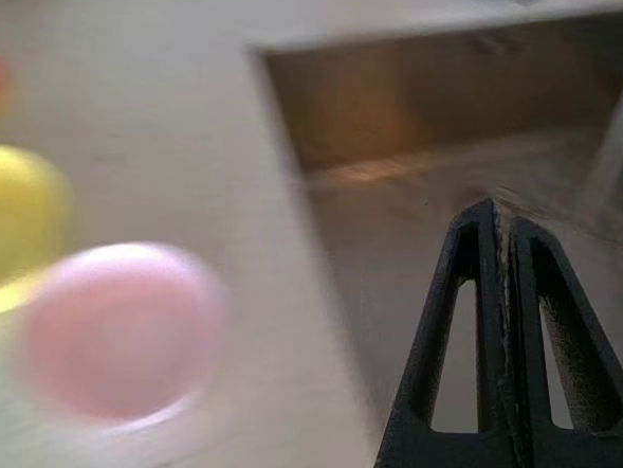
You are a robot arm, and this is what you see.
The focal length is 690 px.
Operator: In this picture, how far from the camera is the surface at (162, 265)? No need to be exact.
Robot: About 18 inches.
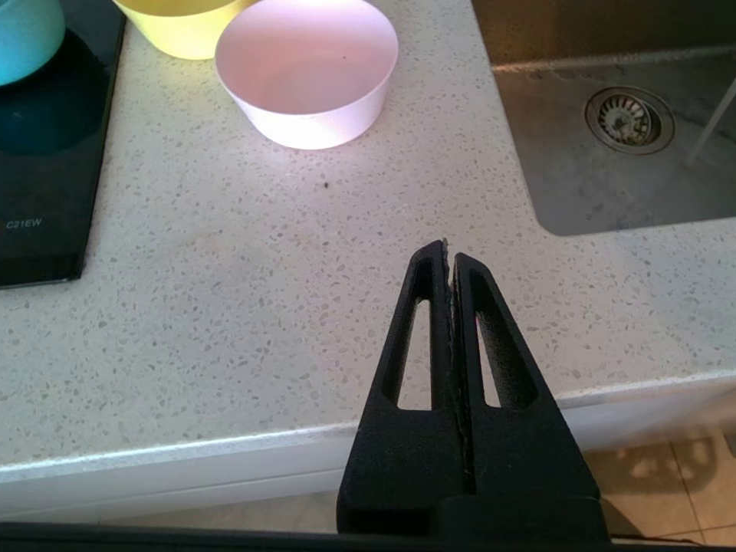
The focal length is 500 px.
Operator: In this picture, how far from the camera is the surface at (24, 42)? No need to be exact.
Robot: About 14 inches.
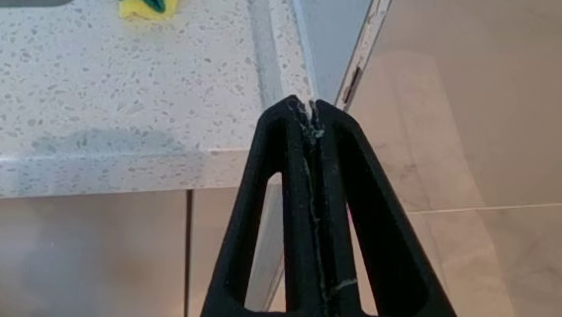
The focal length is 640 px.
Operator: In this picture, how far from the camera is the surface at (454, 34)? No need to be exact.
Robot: About 9 inches.
